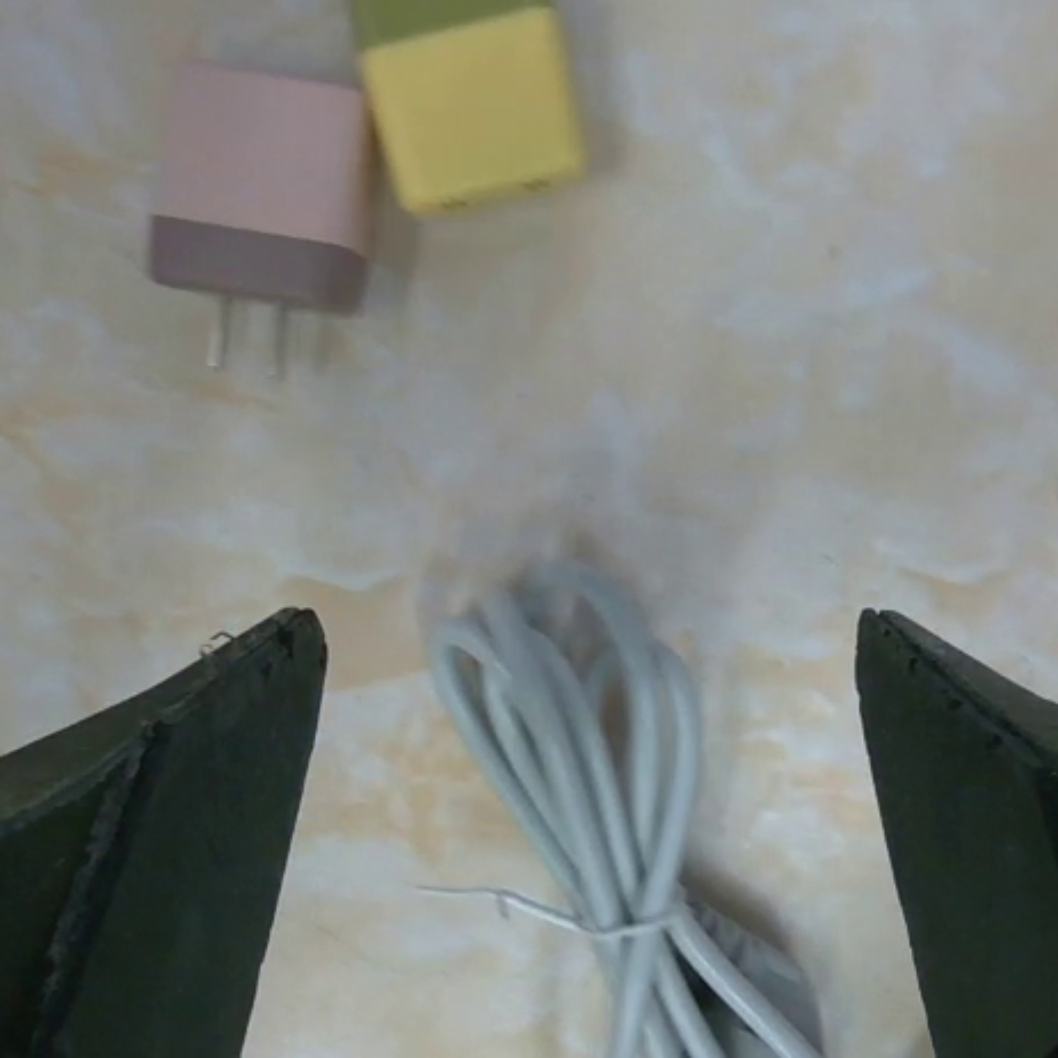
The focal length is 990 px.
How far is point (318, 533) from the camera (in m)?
0.24
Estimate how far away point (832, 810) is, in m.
0.25
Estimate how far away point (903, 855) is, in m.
0.13
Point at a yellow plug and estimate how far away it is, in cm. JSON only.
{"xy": [460, 39], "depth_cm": 19.5}
